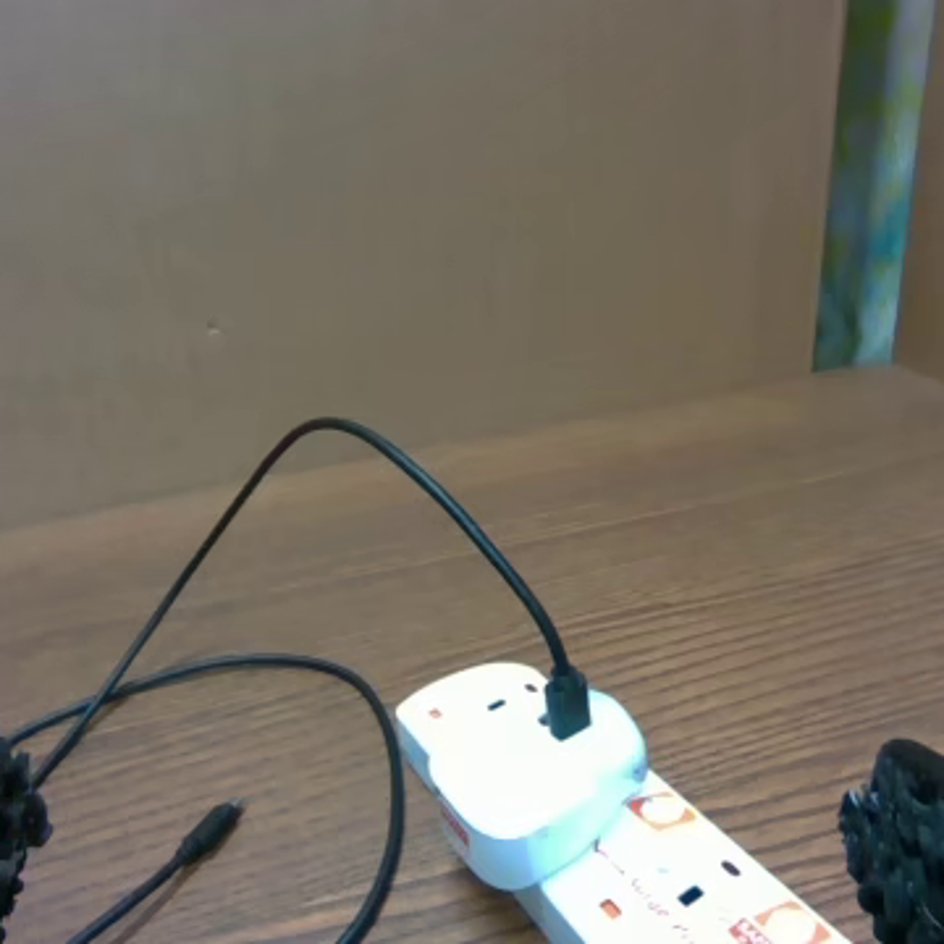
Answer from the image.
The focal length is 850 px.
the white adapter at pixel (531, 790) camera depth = 26.4 cm
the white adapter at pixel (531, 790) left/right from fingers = right: 2.2 cm
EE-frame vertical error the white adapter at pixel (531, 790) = down: 12.9 cm
